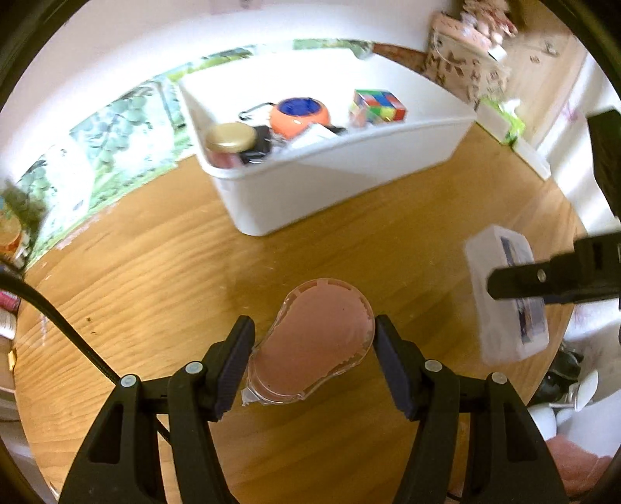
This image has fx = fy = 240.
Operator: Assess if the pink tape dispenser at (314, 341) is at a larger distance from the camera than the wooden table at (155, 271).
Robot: Nope.
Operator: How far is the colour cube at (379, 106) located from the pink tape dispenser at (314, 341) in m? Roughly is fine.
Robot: 0.26 meters.
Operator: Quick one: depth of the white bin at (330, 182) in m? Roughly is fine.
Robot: 0.18 meters.
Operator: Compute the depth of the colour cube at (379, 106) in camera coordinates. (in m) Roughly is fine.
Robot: 0.23 meters.
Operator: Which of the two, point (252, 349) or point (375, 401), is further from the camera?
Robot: Point (375, 401).
